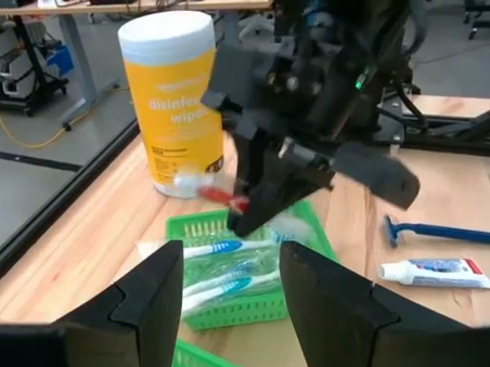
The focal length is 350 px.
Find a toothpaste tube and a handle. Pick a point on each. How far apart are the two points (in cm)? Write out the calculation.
Toothpaste tube: pixel (424, 272), depth ~ 33.4 cm
Handle: pixel (485, 237), depth ~ 36.4 cm
Gap across the image ~ 8.9 cm
Depth gap = 36.4 - 33.4 = 3.0 cm
Distance = sqrt(gap across the image**2 + depth gap**2) = sqrt(8.9**2 + 3.0**2) = 9.4 cm
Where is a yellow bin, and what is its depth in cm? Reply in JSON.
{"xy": [167, 38], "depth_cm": 35.7}
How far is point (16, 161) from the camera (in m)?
2.234
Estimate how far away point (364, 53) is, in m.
0.224
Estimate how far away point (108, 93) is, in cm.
293.4
